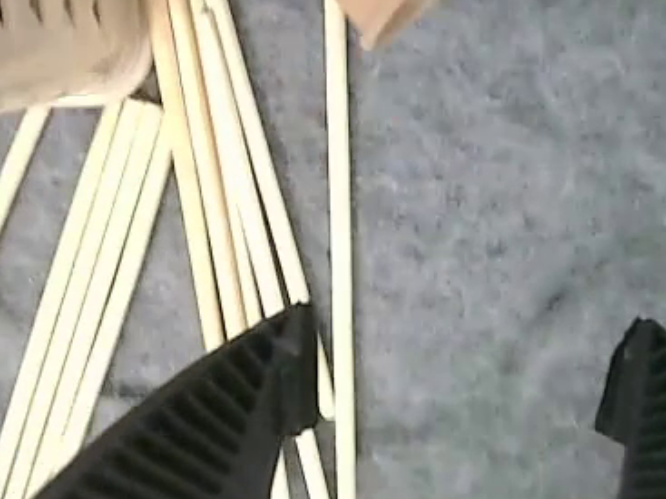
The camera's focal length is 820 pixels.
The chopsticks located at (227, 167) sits 23 centimetres from the camera.
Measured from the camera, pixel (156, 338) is 25 centimetres away.
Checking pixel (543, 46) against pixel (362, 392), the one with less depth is pixel (543, 46).
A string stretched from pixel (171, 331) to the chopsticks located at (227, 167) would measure 5 centimetres.
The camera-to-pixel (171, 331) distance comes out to 25 centimetres.
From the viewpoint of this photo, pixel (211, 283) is 24 centimetres away.
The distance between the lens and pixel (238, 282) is 24 centimetres.
